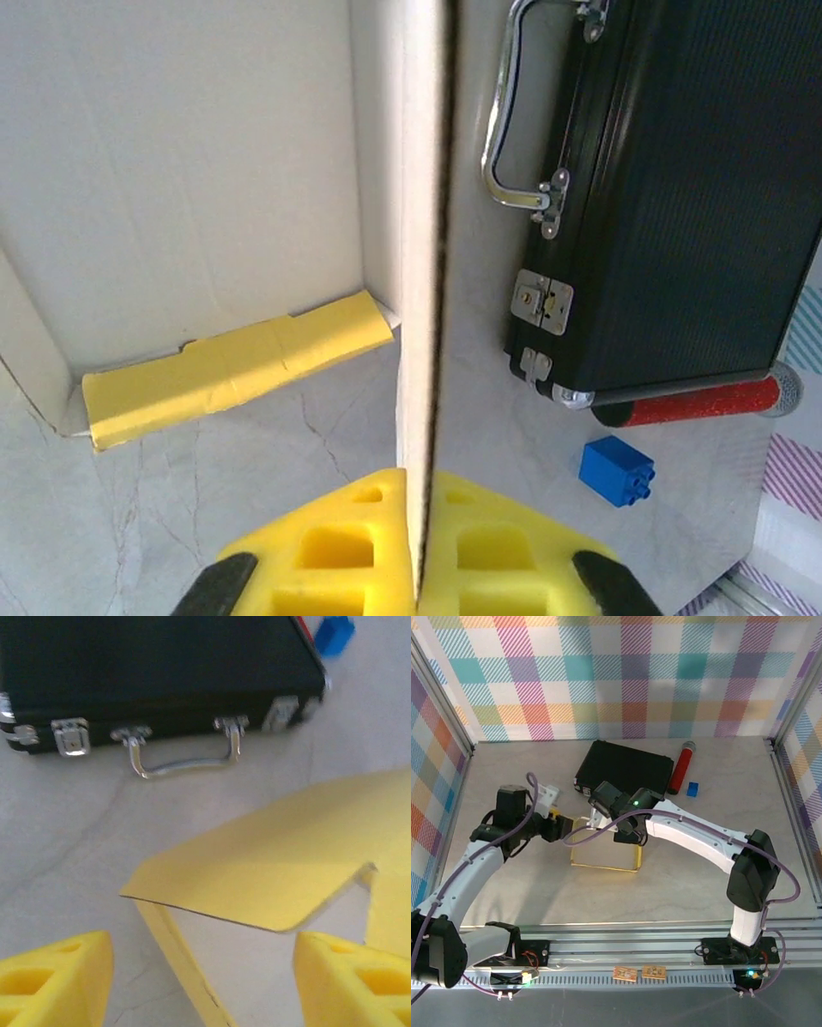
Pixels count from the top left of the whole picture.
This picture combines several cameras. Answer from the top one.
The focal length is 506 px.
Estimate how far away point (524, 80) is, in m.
0.256
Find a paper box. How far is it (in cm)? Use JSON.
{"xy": [192, 192], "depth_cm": 20.2}
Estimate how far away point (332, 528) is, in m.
0.071
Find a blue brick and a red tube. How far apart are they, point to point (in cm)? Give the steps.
Blue brick: at (616, 472), depth: about 36.0 cm
Red tube: at (701, 403), depth: about 36.8 cm
Offset in the image plane: about 8.1 cm
Depth offset = 36.8 - 36.0 = 0.8 cm
Distance = sqrt(offset in the image plane^2 + depth offset^2) = sqrt(8.1^2 + 0.8^2) = 8.1 cm
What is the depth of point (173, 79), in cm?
18.6
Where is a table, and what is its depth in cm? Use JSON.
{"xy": [233, 514], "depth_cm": 25.6}
